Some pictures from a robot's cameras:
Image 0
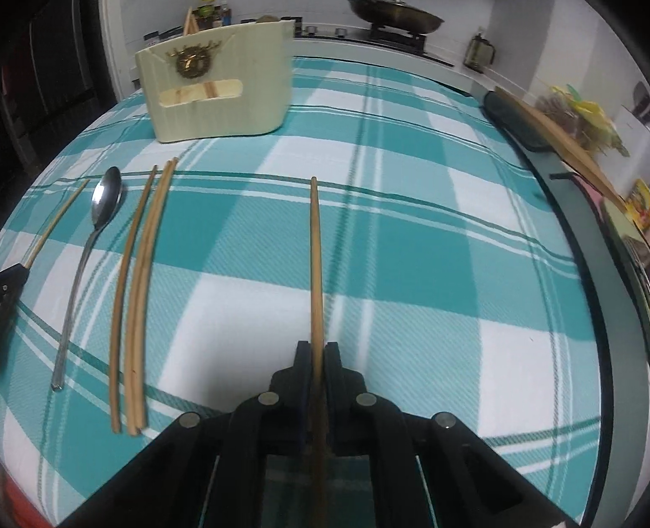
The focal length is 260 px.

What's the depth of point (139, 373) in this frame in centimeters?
10.2 cm
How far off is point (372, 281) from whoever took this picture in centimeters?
15.0 cm
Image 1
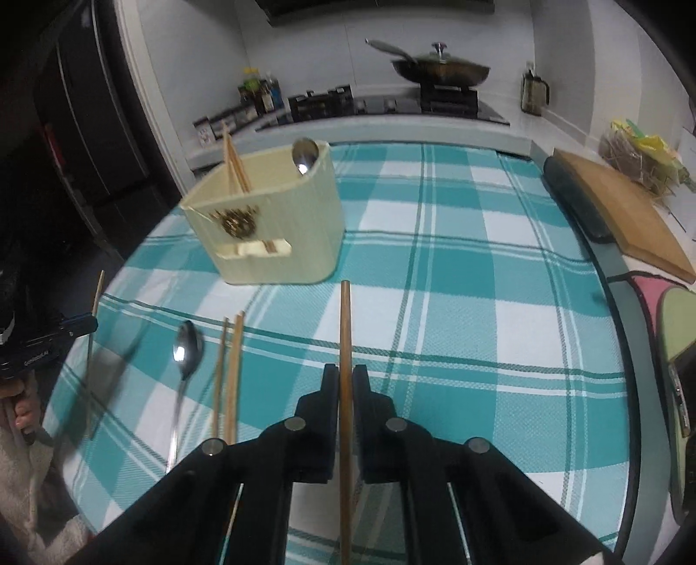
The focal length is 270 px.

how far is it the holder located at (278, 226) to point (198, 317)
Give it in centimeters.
16.4 cm
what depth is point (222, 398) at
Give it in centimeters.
22.8 cm
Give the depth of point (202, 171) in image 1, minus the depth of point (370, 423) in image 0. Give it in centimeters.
68.0 cm
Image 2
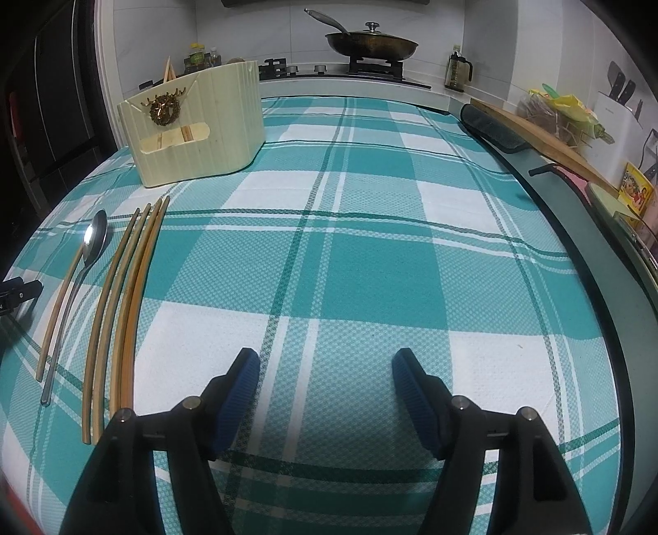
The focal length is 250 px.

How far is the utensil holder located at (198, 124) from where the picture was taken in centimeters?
19.5 cm
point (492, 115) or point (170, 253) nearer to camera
point (170, 253)
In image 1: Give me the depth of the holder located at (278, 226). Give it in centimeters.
24.3 cm
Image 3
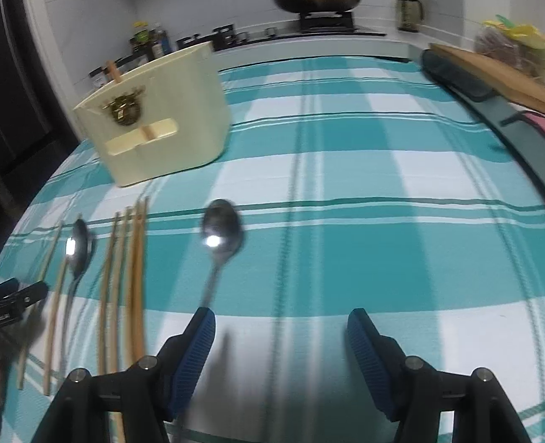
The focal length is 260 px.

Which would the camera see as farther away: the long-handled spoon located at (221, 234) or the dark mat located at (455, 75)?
the dark mat
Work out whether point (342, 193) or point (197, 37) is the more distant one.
point (197, 37)
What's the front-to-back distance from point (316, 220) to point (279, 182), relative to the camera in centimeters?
3.9 cm
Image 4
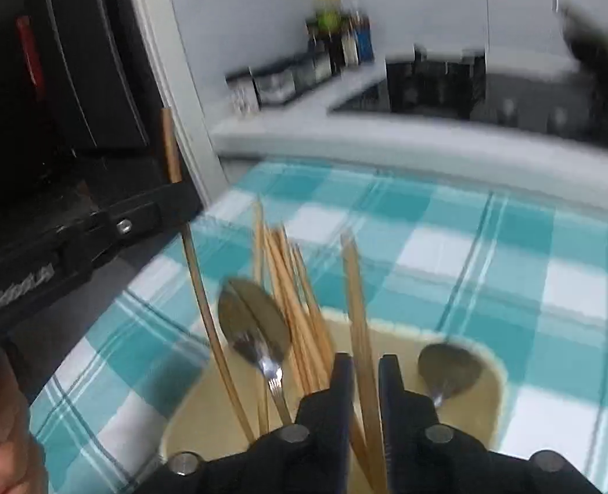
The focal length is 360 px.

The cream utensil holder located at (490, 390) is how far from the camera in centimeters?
14.6 cm
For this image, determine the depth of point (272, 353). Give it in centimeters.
20.0 cm
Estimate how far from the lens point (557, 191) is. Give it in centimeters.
38.0 cm
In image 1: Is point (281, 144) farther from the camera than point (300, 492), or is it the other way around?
point (281, 144)
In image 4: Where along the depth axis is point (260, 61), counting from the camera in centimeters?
79.0 cm
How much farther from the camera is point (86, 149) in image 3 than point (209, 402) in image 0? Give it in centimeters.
37.0 cm
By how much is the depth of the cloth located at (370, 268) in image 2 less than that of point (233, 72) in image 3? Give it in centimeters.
40.3 cm
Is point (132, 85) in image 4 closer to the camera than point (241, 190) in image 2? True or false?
false
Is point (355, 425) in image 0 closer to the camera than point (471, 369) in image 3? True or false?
true
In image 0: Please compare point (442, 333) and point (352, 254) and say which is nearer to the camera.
point (442, 333)
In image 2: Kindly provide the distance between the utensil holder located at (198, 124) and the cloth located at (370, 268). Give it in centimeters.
22.3 cm
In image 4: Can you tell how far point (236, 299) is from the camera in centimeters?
19.6 cm
